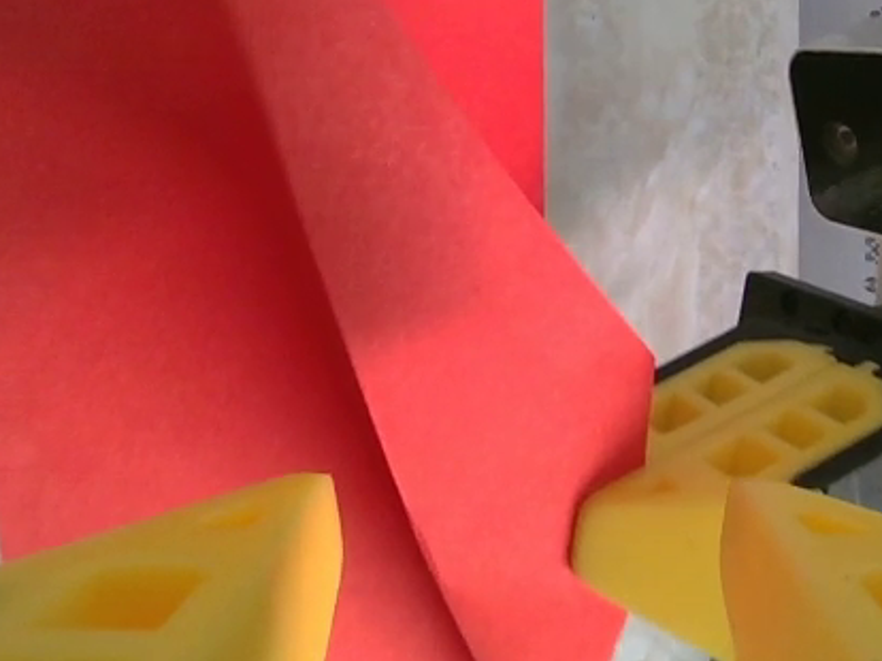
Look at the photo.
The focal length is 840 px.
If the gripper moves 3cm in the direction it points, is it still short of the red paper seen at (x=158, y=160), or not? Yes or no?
Yes.
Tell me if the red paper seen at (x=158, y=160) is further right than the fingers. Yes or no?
No.
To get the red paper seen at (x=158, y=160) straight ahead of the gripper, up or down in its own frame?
Up.
